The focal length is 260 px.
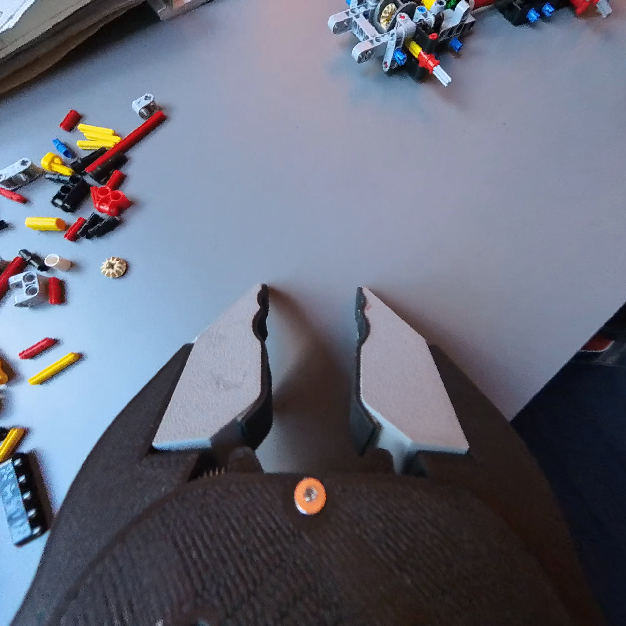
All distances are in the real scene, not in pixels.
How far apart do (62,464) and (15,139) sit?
205 mm

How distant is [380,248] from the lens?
0.541 ft

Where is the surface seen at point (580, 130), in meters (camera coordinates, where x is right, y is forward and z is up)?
(0.199, 0.195, 0.135)

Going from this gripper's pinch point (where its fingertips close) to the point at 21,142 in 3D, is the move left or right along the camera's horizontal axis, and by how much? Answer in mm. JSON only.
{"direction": "left", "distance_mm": 189}

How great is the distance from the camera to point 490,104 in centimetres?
19.7

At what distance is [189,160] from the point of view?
0.174 meters

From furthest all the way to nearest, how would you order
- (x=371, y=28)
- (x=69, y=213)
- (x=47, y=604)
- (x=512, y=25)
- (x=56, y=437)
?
(x=512, y=25), (x=371, y=28), (x=69, y=213), (x=56, y=437), (x=47, y=604)

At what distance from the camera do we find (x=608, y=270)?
0.168 metres

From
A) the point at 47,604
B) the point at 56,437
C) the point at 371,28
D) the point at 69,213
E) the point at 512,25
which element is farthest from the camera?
the point at 512,25

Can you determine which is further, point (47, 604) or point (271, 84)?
point (271, 84)

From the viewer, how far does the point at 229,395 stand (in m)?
0.074

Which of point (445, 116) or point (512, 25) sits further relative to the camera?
point (512, 25)

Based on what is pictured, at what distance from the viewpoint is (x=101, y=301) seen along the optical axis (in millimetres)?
148

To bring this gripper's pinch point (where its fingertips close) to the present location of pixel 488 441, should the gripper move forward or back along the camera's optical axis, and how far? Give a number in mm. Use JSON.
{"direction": "back", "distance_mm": 89}

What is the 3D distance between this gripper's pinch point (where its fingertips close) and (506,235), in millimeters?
132

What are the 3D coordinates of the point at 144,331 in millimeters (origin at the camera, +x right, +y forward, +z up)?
(-94, 146, -10)

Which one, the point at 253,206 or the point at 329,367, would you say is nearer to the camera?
the point at 329,367

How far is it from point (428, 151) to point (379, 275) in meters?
0.102

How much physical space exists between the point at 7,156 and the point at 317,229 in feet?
0.666

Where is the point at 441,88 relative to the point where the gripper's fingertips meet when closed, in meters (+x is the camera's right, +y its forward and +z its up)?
(0.098, 0.047, 0.155)

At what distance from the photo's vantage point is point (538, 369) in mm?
150

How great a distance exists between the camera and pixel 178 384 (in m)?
0.077

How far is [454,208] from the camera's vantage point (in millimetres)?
174

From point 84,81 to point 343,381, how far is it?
0.270 metres

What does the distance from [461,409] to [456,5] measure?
0.960 feet

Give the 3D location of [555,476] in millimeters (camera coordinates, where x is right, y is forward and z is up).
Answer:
(128, 139, -86)

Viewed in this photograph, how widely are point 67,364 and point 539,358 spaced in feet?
0.849
